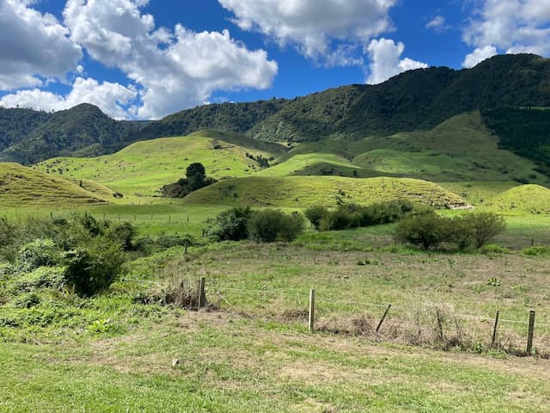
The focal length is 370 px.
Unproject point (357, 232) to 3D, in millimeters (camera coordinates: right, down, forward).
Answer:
(12428, 3928, 55875)

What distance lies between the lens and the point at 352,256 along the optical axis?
3622 centimetres

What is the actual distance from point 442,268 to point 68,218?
37.4 m

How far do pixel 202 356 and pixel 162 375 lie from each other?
1.54 meters

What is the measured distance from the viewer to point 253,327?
45.1ft

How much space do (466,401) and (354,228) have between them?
54.6m

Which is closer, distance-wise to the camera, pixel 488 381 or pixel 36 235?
pixel 488 381

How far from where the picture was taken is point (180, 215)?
73.8 m

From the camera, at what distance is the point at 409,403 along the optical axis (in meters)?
8.23

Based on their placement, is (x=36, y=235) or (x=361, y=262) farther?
(x=361, y=262)

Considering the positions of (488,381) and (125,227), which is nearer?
(488,381)

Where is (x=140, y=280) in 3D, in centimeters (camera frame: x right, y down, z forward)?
(-680, 376, 1886)

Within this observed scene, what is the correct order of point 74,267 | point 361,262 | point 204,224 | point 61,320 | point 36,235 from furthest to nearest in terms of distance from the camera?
point 204,224 → point 361,262 → point 36,235 → point 74,267 → point 61,320

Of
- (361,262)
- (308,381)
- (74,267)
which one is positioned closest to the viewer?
(308,381)

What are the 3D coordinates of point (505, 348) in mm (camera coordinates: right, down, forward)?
(7523, 4637, 12156)

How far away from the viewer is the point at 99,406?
707cm

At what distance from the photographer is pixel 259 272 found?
27484 millimetres

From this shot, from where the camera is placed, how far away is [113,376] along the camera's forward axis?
885 centimetres

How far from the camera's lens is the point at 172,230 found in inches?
2116

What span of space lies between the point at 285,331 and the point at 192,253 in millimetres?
25759

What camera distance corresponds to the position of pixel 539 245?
4216cm

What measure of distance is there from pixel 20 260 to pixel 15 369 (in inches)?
531

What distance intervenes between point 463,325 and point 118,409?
37.7 ft
